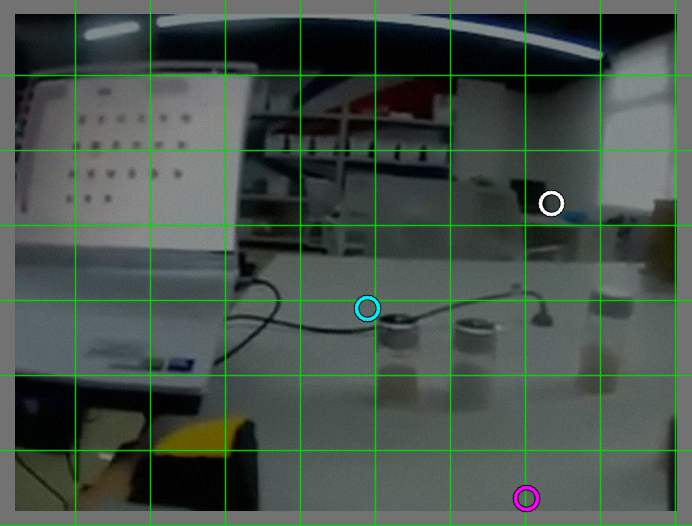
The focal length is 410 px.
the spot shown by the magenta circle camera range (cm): 26
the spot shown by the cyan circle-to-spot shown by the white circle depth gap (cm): 403
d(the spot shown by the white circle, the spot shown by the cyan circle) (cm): 488
